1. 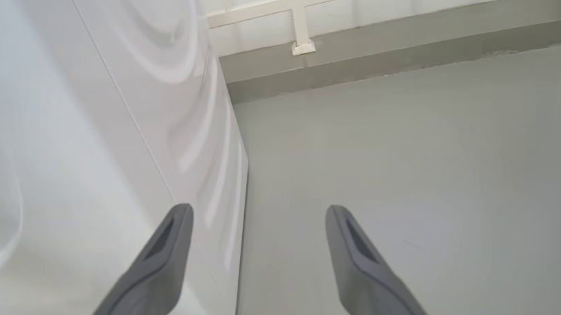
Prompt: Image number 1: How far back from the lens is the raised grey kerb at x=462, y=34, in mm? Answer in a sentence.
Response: Seen from the camera, the raised grey kerb at x=462, y=34 lies at a depth of 986 mm.

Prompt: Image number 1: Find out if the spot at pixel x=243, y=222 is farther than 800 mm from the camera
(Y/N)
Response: N.

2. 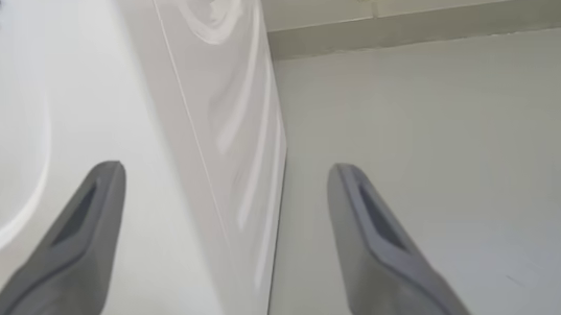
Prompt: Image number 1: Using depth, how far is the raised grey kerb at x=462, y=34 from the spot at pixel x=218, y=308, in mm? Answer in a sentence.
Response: The vector from the raised grey kerb at x=462, y=34 to the spot at pixel x=218, y=308 has a length of 967 mm.

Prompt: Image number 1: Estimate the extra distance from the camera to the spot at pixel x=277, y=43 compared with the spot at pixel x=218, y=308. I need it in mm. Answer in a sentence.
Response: Subtracting the depth of the spot at pixel x=218, y=308 from that of the spot at pixel x=277, y=43 gives 775 mm.

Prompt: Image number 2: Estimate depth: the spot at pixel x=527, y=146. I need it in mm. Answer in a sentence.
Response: The depth at the spot at pixel x=527, y=146 is 789 mm.

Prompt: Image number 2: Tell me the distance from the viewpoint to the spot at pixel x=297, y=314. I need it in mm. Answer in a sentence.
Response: The spot at pixel x=297, y=314 has a depth from the camera of 617 mm.

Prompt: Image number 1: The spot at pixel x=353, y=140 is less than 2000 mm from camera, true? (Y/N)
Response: Y.

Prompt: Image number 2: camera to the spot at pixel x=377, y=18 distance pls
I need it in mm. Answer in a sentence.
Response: Measured from the camera, the spot at pixel x=377, y=18 is 1077 mm away.

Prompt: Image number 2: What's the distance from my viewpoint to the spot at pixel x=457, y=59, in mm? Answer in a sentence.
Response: Seen from the camera, the spot at pixel x=457, y=59 lies at a depth of 1014 mm.

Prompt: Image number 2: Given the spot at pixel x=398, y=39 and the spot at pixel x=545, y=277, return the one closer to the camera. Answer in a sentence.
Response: Out of the spot at pixel x=398, y=39 and the spot at pixel x=545, y=277, closest to the camera is the spot at pixel x=545, y=277.

